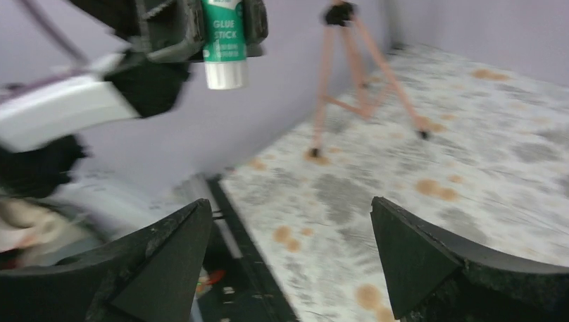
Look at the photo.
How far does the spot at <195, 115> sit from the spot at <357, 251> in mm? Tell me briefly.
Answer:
Around 520 mm, point to point.
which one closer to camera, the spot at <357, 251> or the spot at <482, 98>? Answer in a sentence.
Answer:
The spot at <357, 251> is nearer the lens.
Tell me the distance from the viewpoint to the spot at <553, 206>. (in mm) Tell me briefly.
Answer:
Roughly 469 mm.
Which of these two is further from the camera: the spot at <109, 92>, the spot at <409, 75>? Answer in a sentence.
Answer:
The spot at <409, 75> is deeper.
